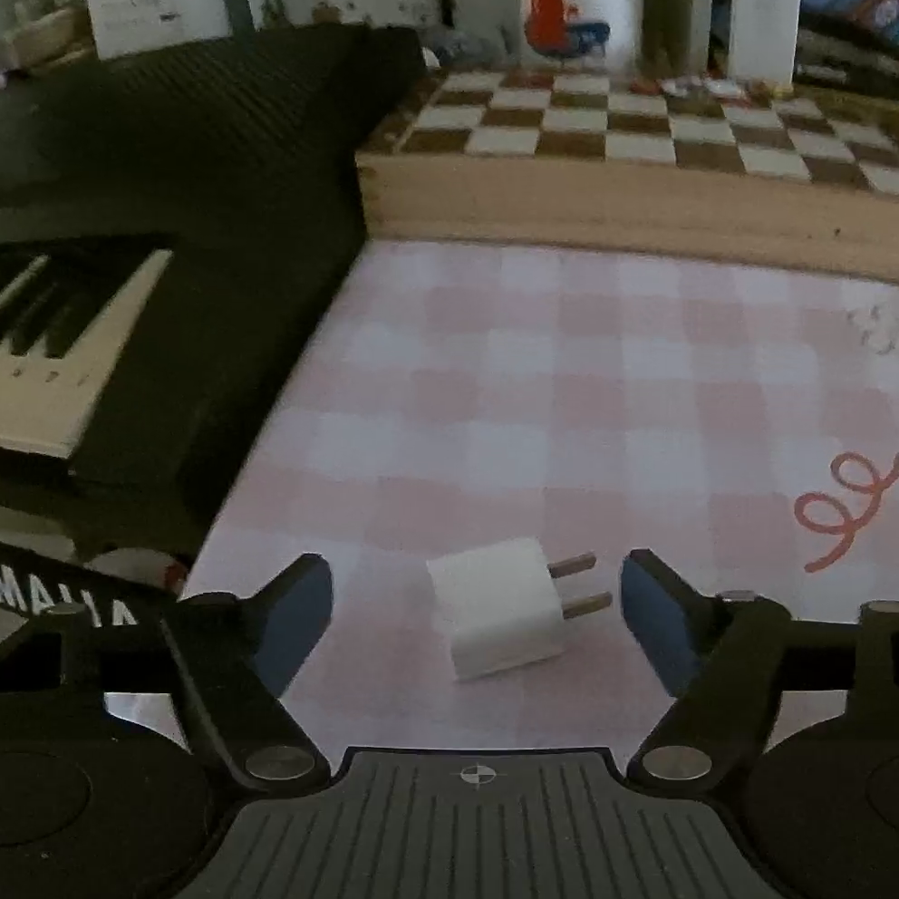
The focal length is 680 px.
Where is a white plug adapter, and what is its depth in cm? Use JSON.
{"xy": [500, 608], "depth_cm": 15.1}
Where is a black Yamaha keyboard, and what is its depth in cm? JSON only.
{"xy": [26, 246], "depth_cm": 31.5}
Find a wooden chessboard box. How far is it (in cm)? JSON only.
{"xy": [651, 167], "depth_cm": 26.8}
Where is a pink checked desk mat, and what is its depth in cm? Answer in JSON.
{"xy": [615, 366], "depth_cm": 24.4}
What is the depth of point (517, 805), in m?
0.055
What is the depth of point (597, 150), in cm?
27.8
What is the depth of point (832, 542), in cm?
18.3
